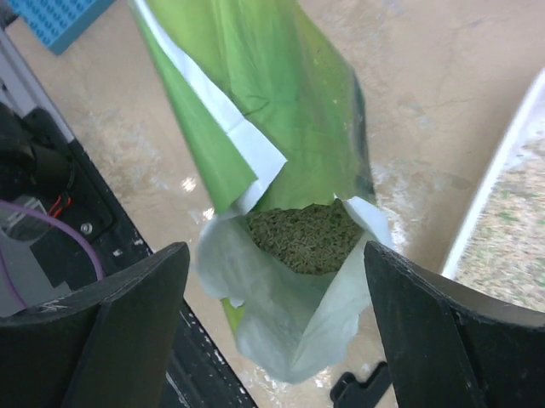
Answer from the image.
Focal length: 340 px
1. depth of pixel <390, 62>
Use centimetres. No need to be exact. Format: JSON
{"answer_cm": 39}
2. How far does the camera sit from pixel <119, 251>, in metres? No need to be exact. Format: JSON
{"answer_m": 0.41}
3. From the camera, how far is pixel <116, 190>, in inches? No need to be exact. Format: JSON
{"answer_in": 17}
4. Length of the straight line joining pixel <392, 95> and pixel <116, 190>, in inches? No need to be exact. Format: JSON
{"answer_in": 14}
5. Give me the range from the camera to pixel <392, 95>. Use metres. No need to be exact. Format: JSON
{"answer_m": 0.39}
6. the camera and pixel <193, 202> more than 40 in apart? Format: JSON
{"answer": false}
